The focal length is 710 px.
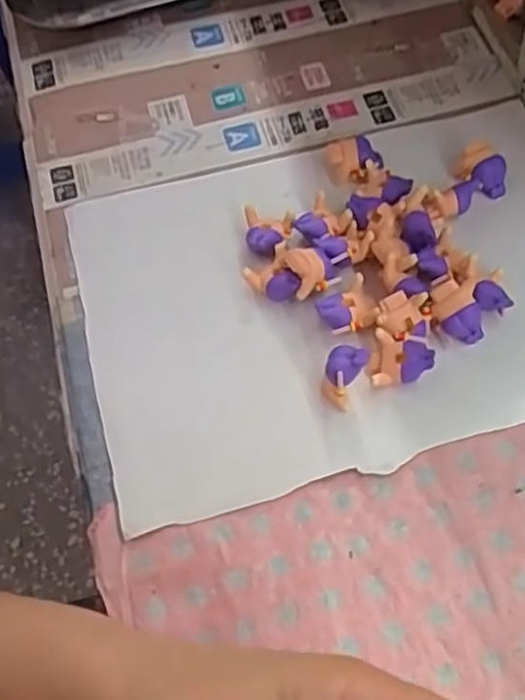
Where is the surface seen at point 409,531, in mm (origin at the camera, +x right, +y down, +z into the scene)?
(65, 81, 303)

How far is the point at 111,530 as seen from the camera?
32.1cm

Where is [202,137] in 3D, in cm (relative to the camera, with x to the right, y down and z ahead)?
(-3.4, -12.7, 46.6)

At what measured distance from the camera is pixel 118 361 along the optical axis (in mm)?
374

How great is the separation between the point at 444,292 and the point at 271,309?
3.54 inches

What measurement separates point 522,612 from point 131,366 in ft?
0.72

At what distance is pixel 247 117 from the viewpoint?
469mm

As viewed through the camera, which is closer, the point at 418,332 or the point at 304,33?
the point at 418,332

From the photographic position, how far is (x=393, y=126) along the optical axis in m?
0.45

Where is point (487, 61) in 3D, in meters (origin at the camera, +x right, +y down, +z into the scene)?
(0.148, -0.185, 0.478)

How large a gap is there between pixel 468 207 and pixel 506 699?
0.831ft

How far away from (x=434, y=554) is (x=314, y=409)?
90 millimetres

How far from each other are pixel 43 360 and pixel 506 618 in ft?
3.93

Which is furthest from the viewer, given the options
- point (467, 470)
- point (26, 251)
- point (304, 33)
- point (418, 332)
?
point (26, 251)

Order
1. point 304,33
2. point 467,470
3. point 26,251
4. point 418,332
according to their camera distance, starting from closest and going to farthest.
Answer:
point 467,470 < point 418,332 < point 304,33 < point 26,251

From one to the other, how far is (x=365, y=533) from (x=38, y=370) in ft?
3.75

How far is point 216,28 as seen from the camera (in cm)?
53.0

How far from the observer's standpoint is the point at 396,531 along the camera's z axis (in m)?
0.30

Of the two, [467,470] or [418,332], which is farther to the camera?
[418,332]

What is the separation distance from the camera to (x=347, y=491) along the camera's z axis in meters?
0.32

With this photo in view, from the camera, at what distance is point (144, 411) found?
1.160 feet

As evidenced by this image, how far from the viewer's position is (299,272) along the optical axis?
36.0 centimetres

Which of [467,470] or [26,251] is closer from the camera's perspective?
[467,470]
